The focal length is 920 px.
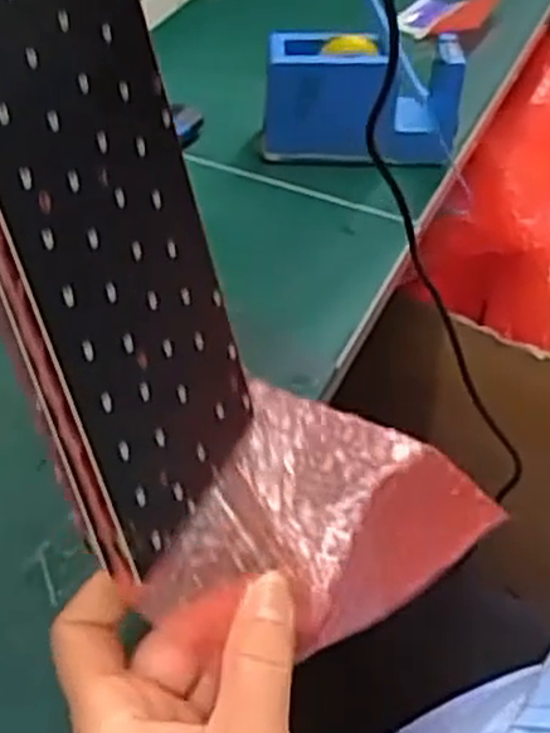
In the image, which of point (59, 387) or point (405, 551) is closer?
point (59, 387)

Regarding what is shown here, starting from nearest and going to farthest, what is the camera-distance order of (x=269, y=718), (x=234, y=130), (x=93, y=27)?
1. (x=93, y=27)
2. (x=269, y=718)
3. (x=234, y=130)

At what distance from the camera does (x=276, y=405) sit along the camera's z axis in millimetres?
389

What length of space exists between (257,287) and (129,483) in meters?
0.28

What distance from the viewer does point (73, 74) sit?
0.854 ft

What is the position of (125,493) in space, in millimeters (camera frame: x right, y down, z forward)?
(-49, 41, 299)

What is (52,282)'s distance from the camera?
10.10 inches

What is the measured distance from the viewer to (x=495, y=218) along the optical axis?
2.929ft

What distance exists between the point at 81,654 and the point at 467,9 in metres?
0.67

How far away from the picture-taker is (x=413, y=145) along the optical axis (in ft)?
2.13

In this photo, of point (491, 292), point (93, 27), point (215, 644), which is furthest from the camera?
point (491, 292)

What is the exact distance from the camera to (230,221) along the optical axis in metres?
0.61

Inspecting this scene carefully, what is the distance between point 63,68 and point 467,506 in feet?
0.77

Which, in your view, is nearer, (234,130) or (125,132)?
(125,132)

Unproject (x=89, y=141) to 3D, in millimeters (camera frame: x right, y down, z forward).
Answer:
(-56, -69, 270)

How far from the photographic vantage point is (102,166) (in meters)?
0.28

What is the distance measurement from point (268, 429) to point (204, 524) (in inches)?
2.23

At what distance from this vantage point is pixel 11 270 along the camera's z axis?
24.6 centimetres

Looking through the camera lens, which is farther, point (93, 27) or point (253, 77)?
point (253, 77)

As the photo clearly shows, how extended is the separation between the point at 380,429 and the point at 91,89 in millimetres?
180

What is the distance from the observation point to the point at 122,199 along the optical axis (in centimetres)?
28.4

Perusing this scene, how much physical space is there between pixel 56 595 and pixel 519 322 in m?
0.69

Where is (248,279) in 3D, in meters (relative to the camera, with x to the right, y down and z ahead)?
(-0.018, -0.055, 0.573)
